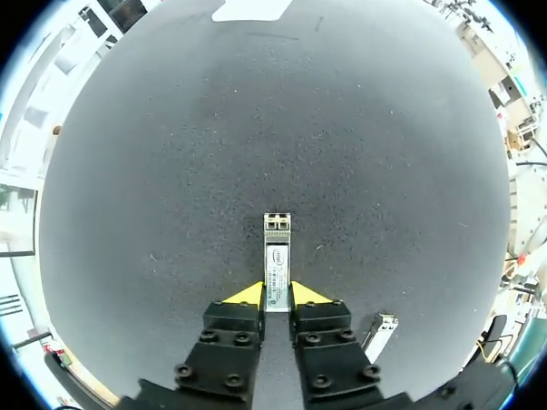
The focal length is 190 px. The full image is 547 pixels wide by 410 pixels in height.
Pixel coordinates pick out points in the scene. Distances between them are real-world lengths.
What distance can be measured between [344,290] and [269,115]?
119 millimetres

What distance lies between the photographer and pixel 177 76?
4.88 inches

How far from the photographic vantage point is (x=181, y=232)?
10.8cm

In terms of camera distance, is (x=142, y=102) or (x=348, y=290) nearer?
(x=348, y=290)

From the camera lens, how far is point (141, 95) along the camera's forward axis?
0.124 meters

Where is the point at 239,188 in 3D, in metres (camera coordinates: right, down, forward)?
(-0.020, -0.010, 0.110)

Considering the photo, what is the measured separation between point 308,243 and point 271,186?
0.128ft

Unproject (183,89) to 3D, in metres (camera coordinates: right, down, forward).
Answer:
(-0.073, -0.094, 0.121)

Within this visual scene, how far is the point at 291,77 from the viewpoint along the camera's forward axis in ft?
0.390

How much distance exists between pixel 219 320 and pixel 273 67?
6.58 inches

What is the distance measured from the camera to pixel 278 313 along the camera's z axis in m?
0.101

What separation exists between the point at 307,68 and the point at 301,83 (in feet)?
0.066

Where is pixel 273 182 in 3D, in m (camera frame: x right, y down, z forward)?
(0.000, -0.013, 0.110)

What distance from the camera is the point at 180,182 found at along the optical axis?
0.111 meters

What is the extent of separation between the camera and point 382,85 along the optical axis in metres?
0.117

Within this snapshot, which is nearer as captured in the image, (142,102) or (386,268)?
(386,268)

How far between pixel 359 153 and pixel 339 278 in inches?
3.10

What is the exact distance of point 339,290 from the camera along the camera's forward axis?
0.101m

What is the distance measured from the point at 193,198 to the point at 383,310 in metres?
0.144

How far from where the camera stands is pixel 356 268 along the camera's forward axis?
0.335 feet
